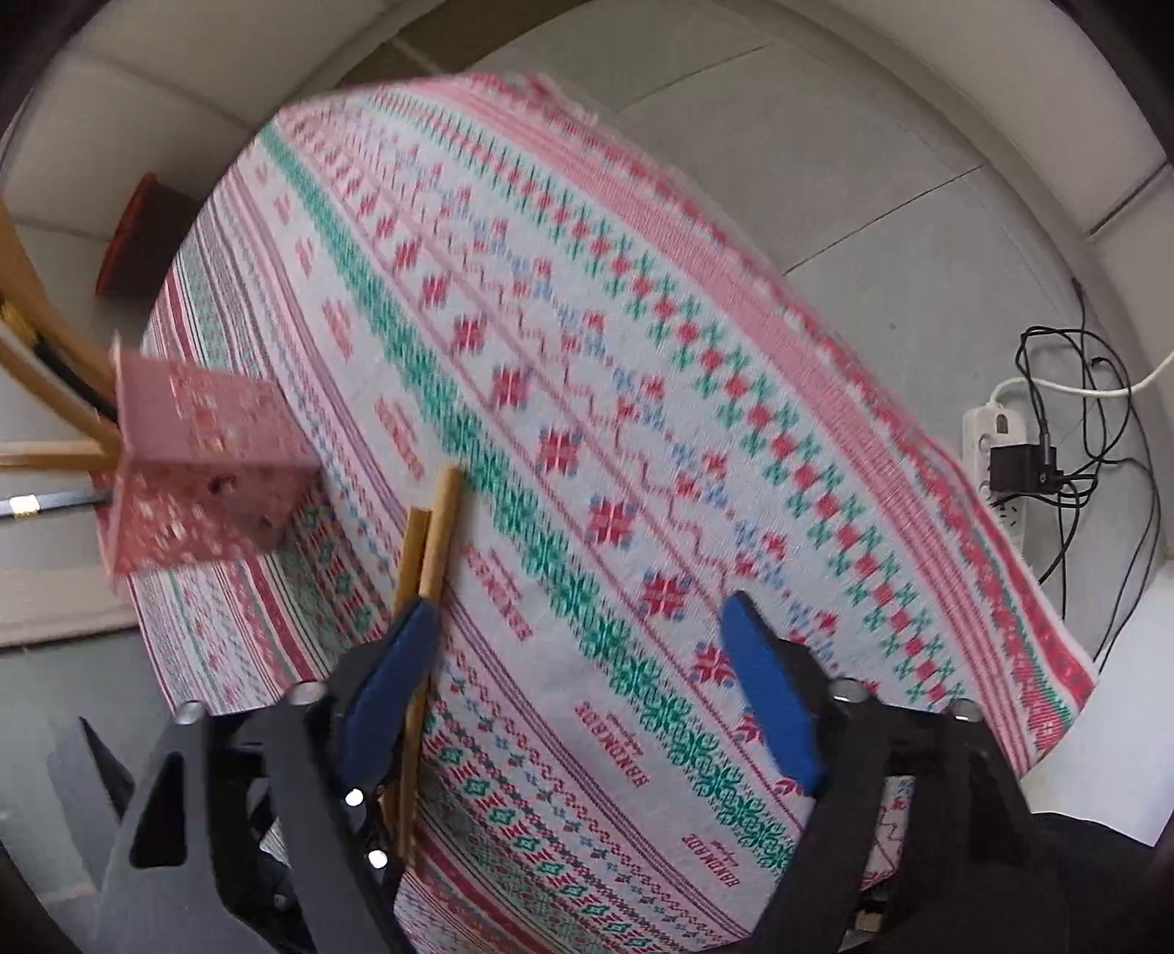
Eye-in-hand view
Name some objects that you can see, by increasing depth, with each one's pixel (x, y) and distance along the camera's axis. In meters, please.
1. patterned tablecloth: [646, 426]; 0.137 m
2. wooden stick: [448, 490]; 0.158 m
3. wooden stick: [413, 544]; 0.161 m

